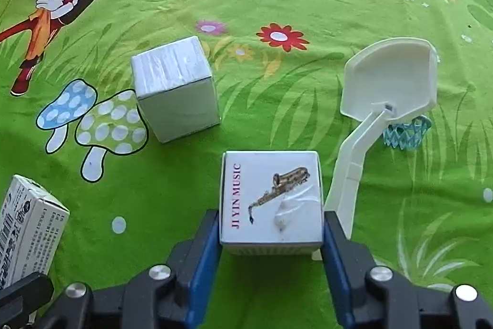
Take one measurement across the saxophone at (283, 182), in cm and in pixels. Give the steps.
Actual size ≈ 2.9 cm
Endpoints: (248, 210), (304, 166)
Apparent size = √((304 - 248)² + (210 - 166)²) = 71 px
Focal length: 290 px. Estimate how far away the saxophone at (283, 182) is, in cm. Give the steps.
Depth = focal length · actual size / apparent size = 290 · 2.9 / 71 = 11.8 cm
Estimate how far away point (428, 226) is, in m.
0.15
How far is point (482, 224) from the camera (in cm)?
14.8
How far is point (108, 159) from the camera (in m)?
0.16
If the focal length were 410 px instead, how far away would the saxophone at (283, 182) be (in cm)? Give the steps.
Depth = focal length · actual size / apparent size = 410 · 2.9 / 71 = 16.7 cm
